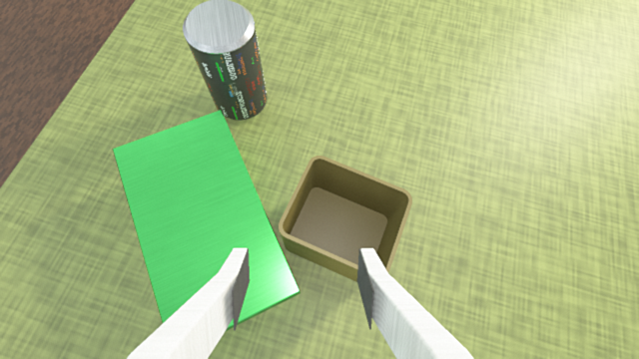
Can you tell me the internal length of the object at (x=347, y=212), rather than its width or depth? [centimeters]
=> About 9.3 cm.
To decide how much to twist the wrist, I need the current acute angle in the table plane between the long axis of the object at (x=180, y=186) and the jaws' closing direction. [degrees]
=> About 64°.
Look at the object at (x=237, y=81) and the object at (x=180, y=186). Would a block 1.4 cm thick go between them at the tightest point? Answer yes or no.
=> Yes.
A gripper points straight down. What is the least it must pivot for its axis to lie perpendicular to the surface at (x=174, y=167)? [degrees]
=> About 0°.
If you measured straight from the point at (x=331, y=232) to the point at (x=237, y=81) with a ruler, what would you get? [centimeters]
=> About 18.9 cm.
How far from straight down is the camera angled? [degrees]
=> About 21°.
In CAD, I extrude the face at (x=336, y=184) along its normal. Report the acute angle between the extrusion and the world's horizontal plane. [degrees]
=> About 0°.
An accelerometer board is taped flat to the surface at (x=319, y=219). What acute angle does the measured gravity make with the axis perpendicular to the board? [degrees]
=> About 0°.
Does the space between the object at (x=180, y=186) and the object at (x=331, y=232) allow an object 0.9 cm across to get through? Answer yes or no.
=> No.
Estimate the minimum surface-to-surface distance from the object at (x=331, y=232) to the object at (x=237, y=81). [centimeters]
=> About 11.5 cm.
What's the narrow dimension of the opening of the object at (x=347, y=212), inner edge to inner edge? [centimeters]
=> About 7.6 cm.
